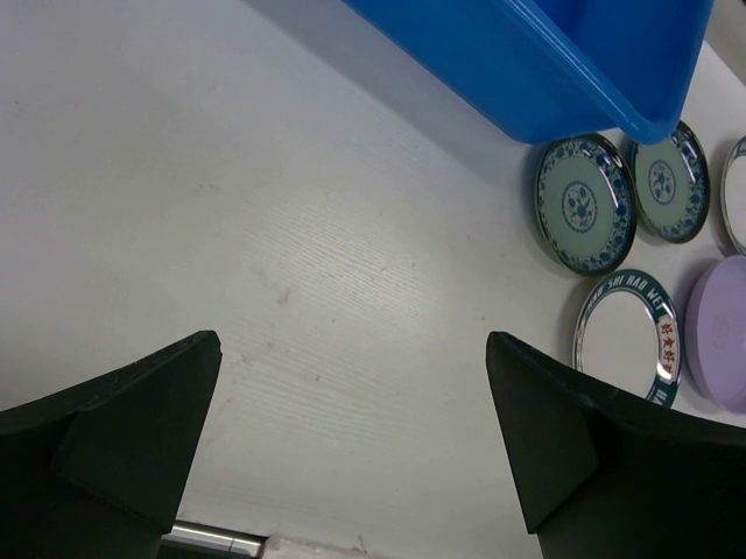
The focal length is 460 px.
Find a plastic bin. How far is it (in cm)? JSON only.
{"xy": [553, 69], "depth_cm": 30.6}
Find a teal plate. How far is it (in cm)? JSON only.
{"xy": [671, 177], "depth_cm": 54.3}
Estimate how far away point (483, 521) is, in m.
0.396
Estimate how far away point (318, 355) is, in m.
0.335
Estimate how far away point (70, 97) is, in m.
0.272
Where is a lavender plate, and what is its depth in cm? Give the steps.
Location: (716, 309)
Endpoints: (715, 264), (715, 401)
Apparent size = 401 - 264 = 137 px
Actual size ≈ 17.1 cm
Depth = focal length · actual size / apparent size = 460 · 17.1 / 137 = 57.4 cm
